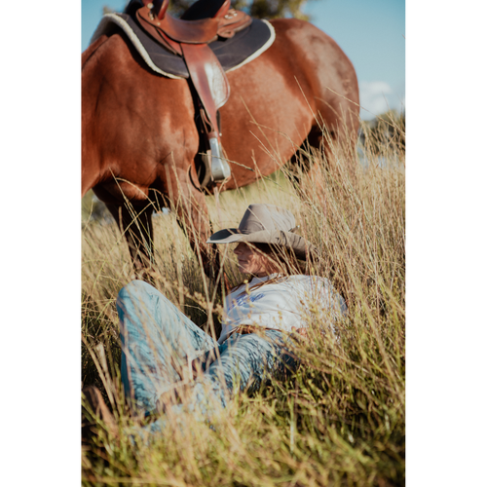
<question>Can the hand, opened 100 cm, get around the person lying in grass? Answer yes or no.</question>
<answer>yes</answer>
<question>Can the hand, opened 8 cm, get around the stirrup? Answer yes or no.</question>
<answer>no</answer>
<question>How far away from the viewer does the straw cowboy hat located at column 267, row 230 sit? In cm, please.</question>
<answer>224 cm</answer>
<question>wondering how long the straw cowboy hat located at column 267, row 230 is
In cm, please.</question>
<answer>39 cm</answer>
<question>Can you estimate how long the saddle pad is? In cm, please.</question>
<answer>84 cm</answer>
